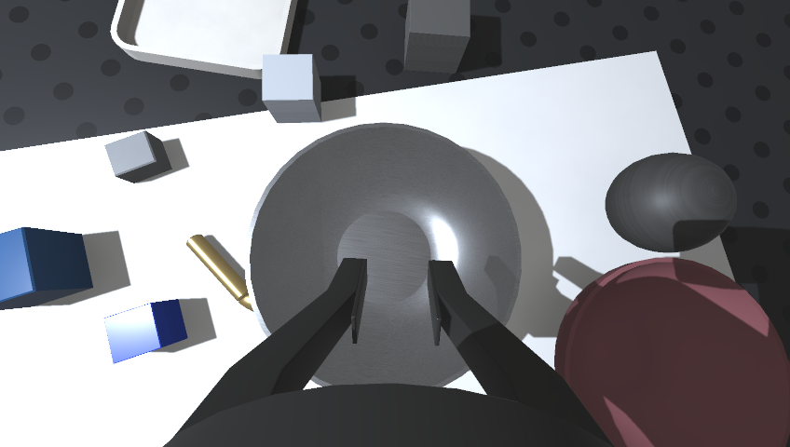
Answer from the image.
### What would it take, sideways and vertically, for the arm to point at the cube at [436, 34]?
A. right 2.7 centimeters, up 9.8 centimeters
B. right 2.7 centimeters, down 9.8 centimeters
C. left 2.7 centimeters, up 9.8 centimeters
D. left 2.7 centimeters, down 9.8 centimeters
A

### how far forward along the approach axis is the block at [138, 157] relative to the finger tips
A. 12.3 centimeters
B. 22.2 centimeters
A

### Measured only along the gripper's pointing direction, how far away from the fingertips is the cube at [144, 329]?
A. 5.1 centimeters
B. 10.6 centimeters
A

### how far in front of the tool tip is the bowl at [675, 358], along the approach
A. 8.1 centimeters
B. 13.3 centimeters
A

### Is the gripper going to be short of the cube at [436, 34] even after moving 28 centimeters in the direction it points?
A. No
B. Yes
A

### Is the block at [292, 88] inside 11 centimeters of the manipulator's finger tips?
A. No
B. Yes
A

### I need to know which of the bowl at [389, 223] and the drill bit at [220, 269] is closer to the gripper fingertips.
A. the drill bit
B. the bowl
B

